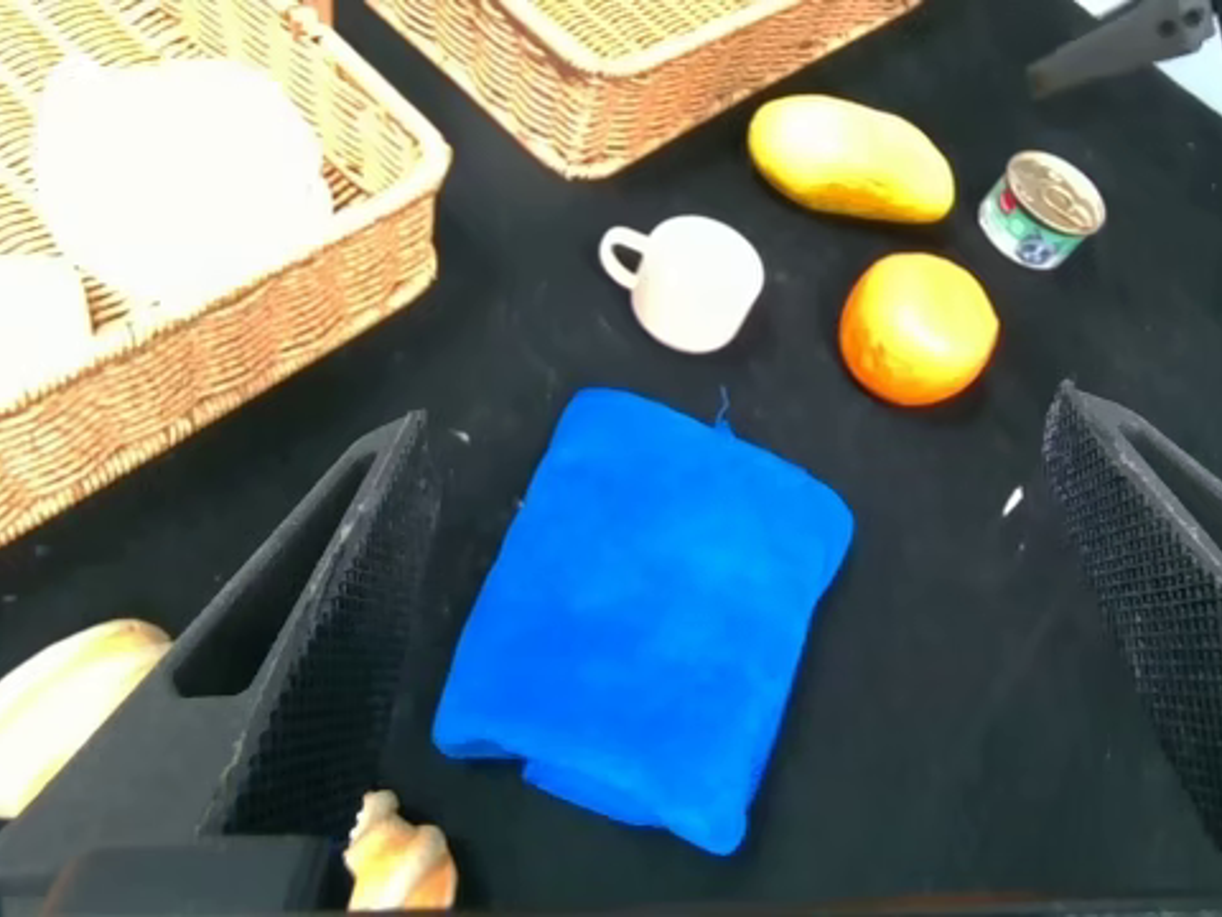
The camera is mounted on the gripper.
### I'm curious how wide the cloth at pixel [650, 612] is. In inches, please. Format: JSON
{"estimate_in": 4.5}

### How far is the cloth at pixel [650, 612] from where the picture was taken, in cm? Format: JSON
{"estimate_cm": 28.7}

